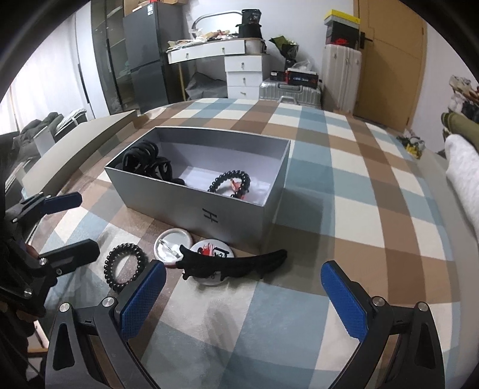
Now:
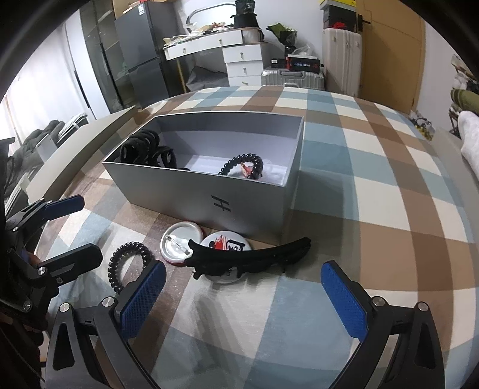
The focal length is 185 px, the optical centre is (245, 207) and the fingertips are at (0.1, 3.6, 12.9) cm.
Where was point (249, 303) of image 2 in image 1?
[230, 303]
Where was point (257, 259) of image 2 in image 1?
[239, 266]
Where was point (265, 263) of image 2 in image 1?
[245, 270]
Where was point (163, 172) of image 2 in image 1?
[160, 184]
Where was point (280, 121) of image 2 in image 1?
[269, 143]
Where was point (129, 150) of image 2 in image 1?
[130, 159]
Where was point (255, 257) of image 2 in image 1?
[237, 263]
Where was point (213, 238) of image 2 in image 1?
[201, 245]
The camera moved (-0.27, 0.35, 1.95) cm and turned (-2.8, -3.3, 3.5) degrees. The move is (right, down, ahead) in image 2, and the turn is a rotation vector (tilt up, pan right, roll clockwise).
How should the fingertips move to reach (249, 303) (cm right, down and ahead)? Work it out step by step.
Match in image 1: (230, 303)
Lens distortion: too large to triangulate
Depth ≈ 11.5 cm
Right of the camera ≈ 0.3 cm
Down from the camera ≈ 6.6 cm
Offset = (right, down, depth) - fingertips = (0.3, 6.6, 11.5) - (0.1, 3.6, 12.9) = (0.2, 3.0, -1.4) cm
Between the fingers? no
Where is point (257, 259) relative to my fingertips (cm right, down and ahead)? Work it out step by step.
Match in image 1: (239, 266)
Lens distortion: small
With the camera's turn undone = (239, 266) rotated by (2.8, 3.3, -3.5) degrees = (253, 256)
Disparity in x = 253 - 257 = -4 px, too small to triangulate
Depth ≈ 12.1 cm
Right of the camera ≈ 0.9 cm
Down from the camera ≈ 3.5 cm
Offset = (right, down, depth) - fingertips = (0.9, 3.5, 12.1) - (0.1, 3.6, 12.9) = (0.8, -0.1, -0.8) cm
Between the fingers? yes
